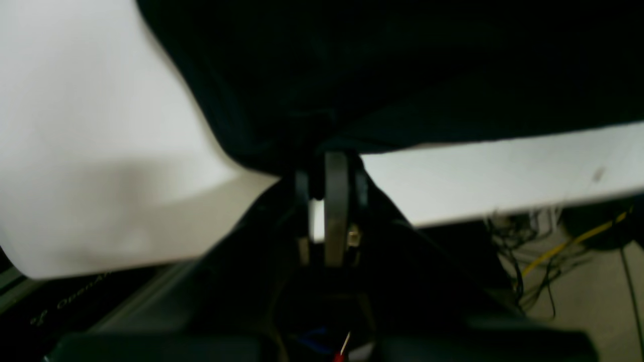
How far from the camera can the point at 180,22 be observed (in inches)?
4.78

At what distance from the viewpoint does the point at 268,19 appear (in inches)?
4.57
